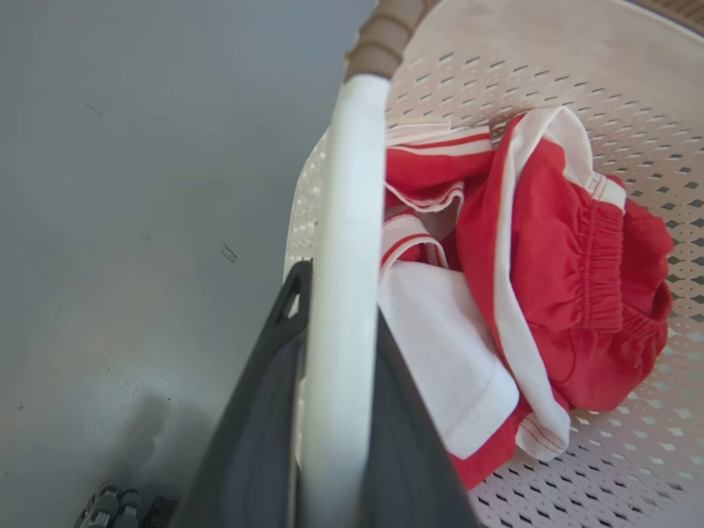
Does the spot at pixel [667, 82] lie farther from the camera than the spot at pixel [688, 217]? Yes or no?
Answer: no
What's the distance to the spot at pixel [535, 356] from the camera position?
Answer: It's 16.6 cm away.
How far away does the spot at pixel [694, 270] sit from the point where this was shot?
Answer: Depth: 22.8 cm.
The spot at pixel [565, 114] is how far from the camera?
Answer: Looks like 17.4 cm.
Please report the distance between the lens and the spot at pixel [602, 402].
Answer: Maybe 22.5 cm.
Let me know the depth of the spot at pixel [412, 97].
Answer: It's 15.2 cm away.
Tell me how far it is between the spot at pixel [667, 82] and the spot at pixel [412, 97].
Answer: My estimate is 11.1 cm.
